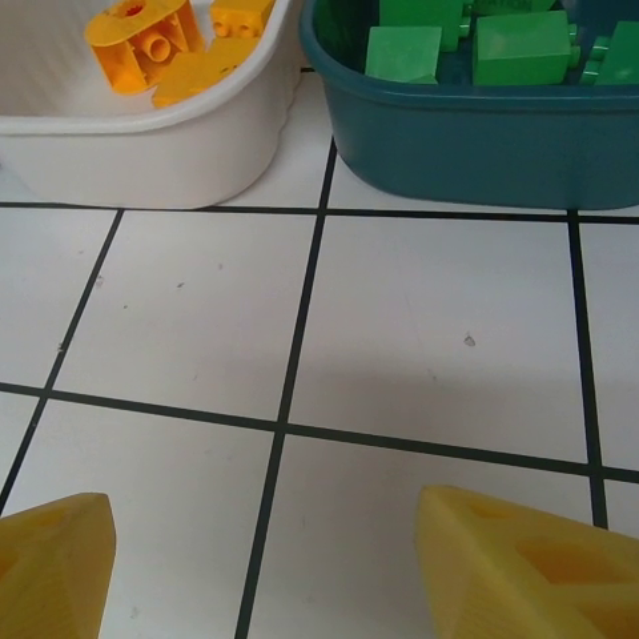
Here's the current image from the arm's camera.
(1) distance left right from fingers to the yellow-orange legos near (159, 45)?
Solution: 5.3 centimetres left.
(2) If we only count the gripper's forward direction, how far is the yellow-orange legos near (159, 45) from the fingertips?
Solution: Around 26.1 centimetres.
